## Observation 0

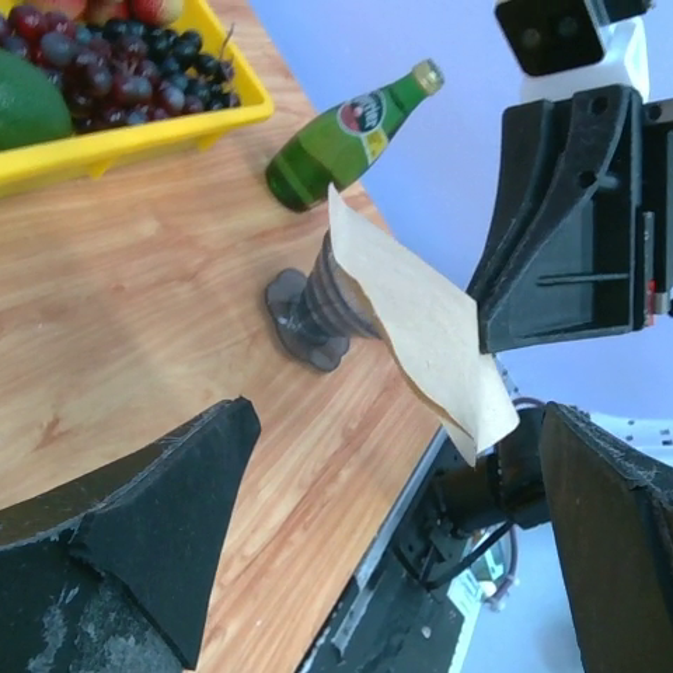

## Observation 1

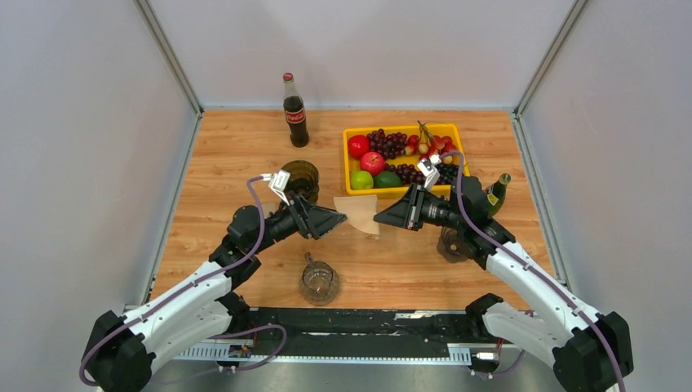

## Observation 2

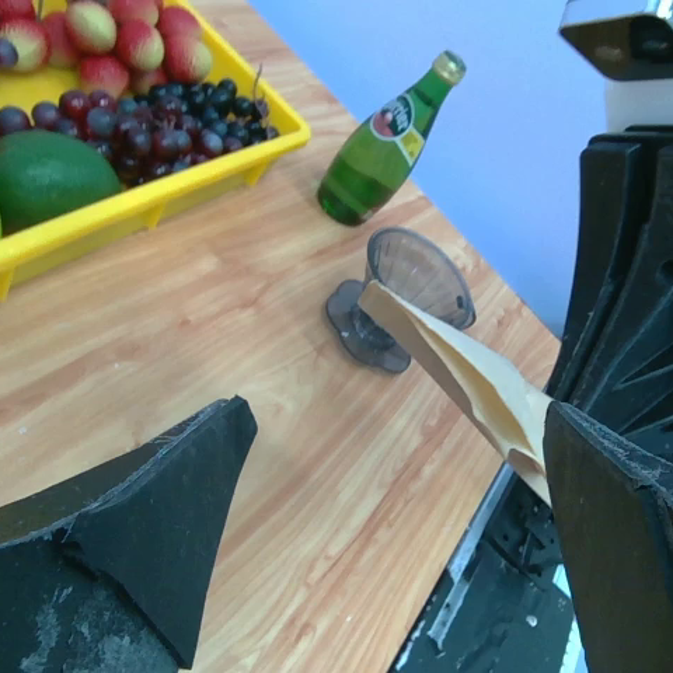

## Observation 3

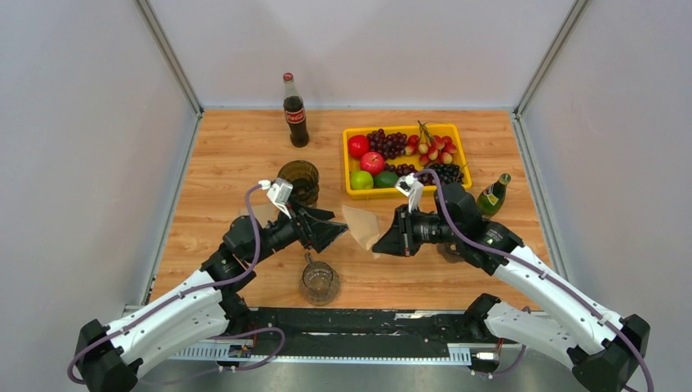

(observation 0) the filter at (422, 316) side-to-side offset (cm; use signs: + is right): +1.0
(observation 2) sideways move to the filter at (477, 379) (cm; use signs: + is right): +2.9
